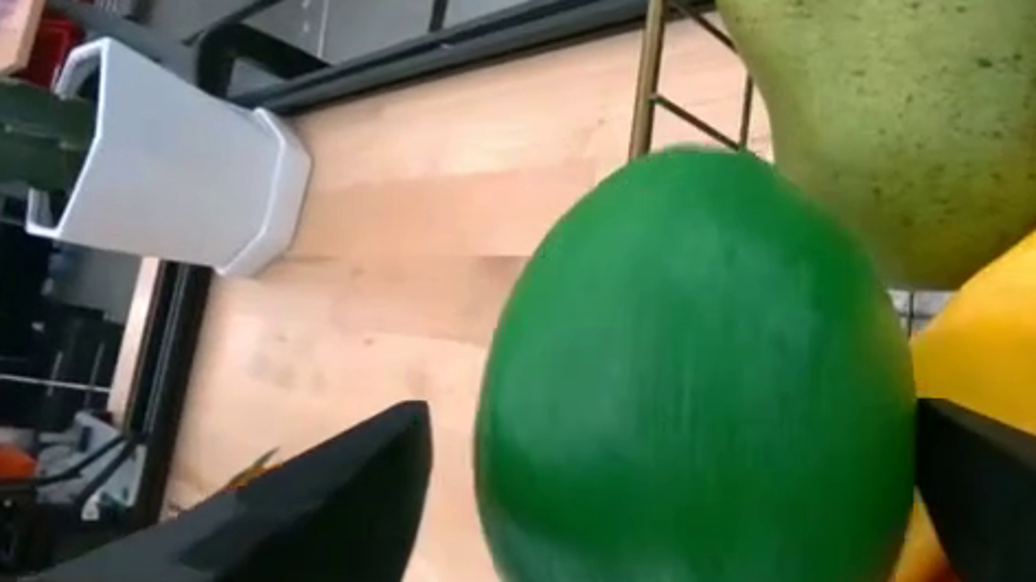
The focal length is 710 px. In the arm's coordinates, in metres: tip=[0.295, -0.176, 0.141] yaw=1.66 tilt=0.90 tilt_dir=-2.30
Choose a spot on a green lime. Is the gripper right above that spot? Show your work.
Green lime: pixel (697, 423)
Where the gripper would land: (669, 426)
Error right in the picture: about 0.017 m
Error up in the picture: about -0.002 m
Picture right, in the arm's axes = (cos(yaw), sin(yaw)) = (cos(1.66), sin(1.66)) = (-0.089, 0.996)
Picture up, in the arm's axes = (-sin(yaw), cos(yaw)) = (-0.996, -0.089)
Move = error right * picture right + error up * picture up = 0.017 * (-0.089, 0.996) + (-0.002) * (-0.996, -0.089) = (0.000, 0.017) m
New position = tip + move = (0.295, -0.176) + (0.000, 0.017) = (0.295, -0.159) m
Length of the move = sqrt(0.000^2 + 0.017^2) = 0.017 m
Lined up (within 0.02 m)? 0.017 < 0.02, so yes
